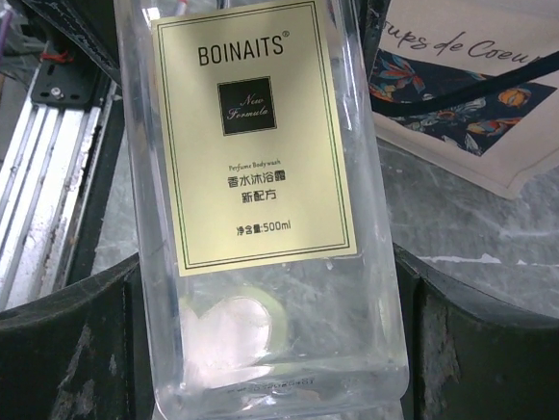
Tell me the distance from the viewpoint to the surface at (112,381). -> About 95 mm
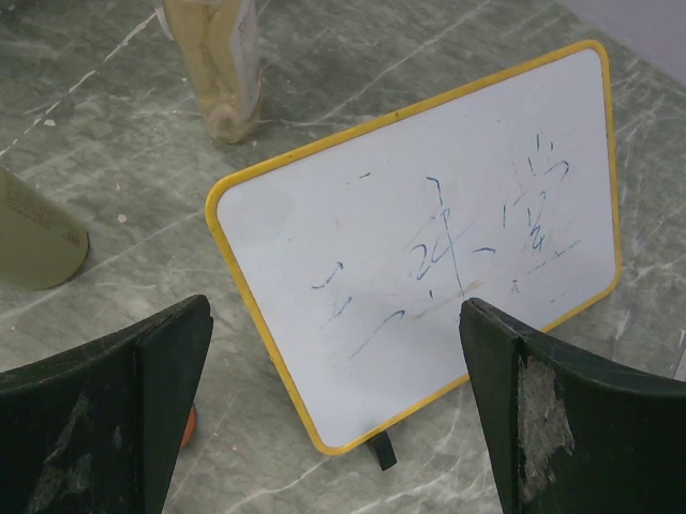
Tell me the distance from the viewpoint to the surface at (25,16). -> About 390 mm
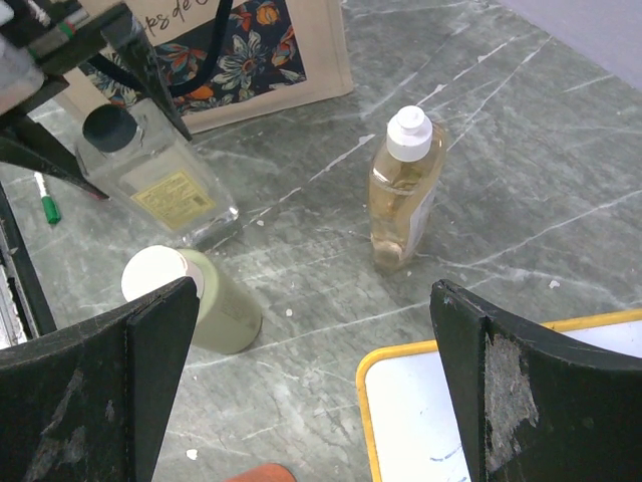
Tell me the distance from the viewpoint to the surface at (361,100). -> About 510 mm
